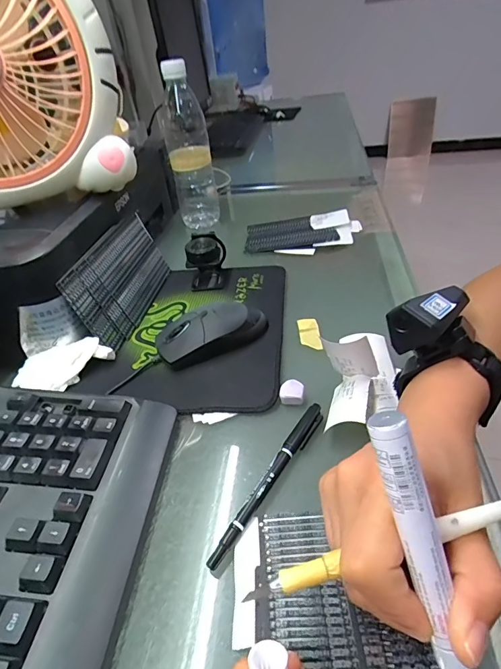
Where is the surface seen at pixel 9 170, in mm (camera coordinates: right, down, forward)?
(-265, -180, 438)

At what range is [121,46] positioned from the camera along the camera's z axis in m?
1.46

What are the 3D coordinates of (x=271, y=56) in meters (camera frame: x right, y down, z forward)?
(0.121, -1.575, 2.256)

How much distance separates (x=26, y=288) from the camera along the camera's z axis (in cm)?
34.5

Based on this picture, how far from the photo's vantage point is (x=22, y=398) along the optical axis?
1.039ft

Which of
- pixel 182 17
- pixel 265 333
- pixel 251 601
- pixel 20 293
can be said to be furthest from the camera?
pixel 182 17

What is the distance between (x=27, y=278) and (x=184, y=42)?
1.16m

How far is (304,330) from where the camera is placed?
0.41 metres

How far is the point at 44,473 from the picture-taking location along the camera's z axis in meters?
0.26

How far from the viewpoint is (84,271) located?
392mm

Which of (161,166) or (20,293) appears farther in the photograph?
(161,166)

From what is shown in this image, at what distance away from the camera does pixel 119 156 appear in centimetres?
42.5

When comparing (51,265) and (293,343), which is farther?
(293,343)

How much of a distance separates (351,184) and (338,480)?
70.5cm

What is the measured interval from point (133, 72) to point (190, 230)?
1.23m

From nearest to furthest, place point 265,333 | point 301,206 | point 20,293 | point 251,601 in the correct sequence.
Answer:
point 251,601
point 20,293
point 265,333
point 301,206

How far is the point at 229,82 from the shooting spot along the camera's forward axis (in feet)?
5.16

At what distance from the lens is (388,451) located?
0.15 m

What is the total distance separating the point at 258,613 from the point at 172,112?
23.36 inches

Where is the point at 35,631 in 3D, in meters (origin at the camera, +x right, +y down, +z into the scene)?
(-0.109, 0.150, 0.200)

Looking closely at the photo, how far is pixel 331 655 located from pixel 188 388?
217 mm

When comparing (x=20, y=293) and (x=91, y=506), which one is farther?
(x=20, y=293)

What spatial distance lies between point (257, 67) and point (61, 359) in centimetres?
205.5
